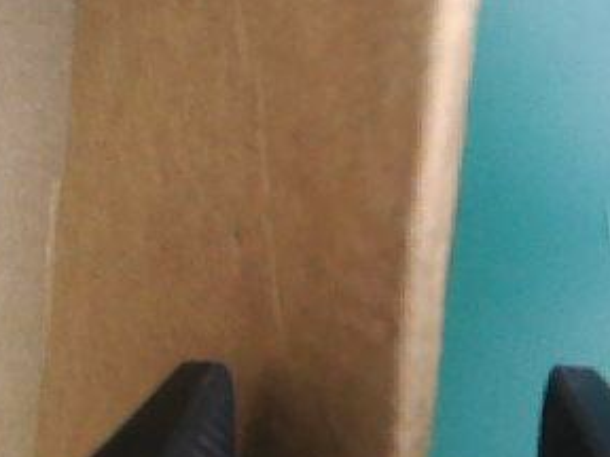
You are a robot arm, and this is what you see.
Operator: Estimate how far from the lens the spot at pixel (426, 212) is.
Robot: 9.9 centimeters
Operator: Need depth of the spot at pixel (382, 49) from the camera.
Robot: 10.2 centimeters
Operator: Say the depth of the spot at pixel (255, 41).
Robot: 12.6 centimeters
